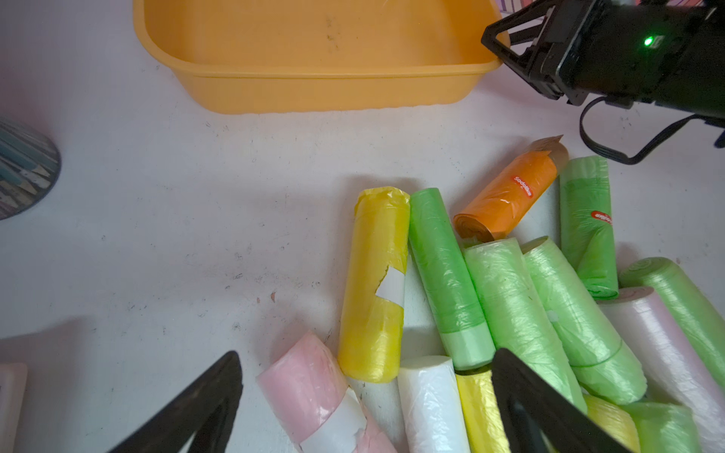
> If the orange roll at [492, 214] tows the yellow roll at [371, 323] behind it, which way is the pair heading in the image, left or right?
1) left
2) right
2)
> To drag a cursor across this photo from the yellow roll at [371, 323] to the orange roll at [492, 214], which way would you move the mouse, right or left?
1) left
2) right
2)
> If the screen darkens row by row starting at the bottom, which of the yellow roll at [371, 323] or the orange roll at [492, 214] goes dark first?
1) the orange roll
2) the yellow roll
2)
